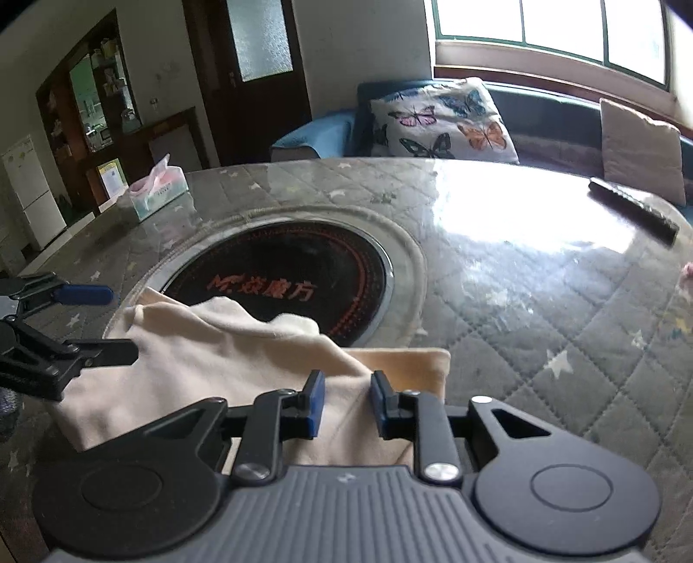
Query: Do you think the quilted table at <563, 347> or the spot at pixel <589, 428> is closer to the camera?
Result: the spot at pixel <589, 428>
Query: What is the distance between the spot at pixel <238, 531> and the spot at pixel <589, 428>, measured point to point?
Result: approximately 19.5 cm
Query: I need to know which is nearer the camera, the spot at pixel <423, 275> or the spot at pixel <238, 531>.
Result: the spot at pixel <238, 531>
